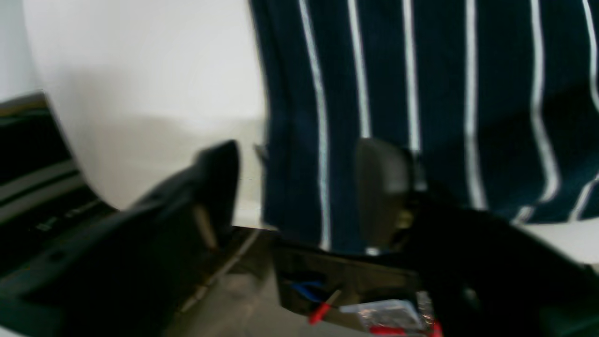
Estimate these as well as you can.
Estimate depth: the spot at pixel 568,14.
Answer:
0.119 m
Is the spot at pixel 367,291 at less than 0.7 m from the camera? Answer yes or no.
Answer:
Yes
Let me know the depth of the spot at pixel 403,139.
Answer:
0.172 m
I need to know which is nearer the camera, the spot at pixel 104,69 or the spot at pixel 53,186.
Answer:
The spot at pixel 104,69
